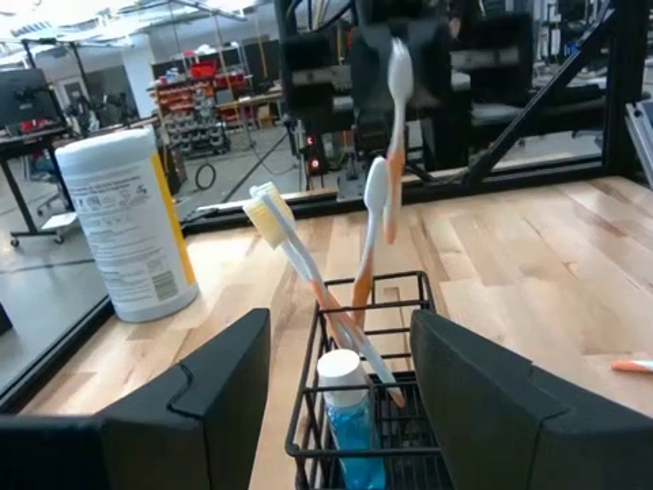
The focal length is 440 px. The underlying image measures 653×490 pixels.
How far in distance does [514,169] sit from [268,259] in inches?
16.17

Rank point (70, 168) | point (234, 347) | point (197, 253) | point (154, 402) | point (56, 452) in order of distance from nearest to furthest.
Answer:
point (56, 452) → point (154, 402) → point (234, 347) → point (70, 168) → point (197, 253)

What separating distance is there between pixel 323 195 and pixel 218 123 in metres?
3.907

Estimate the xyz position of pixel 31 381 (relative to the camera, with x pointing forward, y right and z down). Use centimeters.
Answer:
(41.1, -28.9, 13.4)

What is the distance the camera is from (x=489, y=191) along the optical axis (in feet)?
2.250

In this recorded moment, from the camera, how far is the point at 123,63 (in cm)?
414.8

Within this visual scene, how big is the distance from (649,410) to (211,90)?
14.609 ft

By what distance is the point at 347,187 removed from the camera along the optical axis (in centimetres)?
76.5

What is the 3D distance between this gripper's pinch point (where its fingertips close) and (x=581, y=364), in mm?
311

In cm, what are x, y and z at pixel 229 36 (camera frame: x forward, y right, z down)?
(407.4, -91.6, -195.5)

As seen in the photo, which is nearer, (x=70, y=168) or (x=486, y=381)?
(x=486, y=381)

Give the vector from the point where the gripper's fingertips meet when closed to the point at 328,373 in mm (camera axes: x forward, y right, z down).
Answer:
(123, -3, 48)

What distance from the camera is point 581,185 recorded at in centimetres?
64.5

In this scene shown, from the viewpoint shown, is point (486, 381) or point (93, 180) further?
point (93, 180)

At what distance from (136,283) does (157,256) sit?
3.8 cm

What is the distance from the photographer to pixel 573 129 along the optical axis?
724 mm

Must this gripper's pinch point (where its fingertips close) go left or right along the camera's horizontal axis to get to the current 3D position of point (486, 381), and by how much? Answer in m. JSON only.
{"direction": "right", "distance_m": 0.022}

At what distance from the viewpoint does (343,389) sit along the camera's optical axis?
22.6 cm

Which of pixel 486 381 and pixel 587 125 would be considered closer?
pixel 486 381

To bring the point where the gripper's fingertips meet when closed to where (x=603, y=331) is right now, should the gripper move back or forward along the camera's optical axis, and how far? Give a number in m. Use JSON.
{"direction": "forward", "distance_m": 0.264}

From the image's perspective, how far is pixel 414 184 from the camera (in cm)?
72.4

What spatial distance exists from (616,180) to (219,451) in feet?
2.369

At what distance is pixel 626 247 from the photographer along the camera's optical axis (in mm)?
483

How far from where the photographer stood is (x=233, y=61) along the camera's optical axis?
417.0 centimetres

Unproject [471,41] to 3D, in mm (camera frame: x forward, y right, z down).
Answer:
(316, 101, -143)

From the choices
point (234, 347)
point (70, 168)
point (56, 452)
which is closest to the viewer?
point (56, 452)

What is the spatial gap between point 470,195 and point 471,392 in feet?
2.144
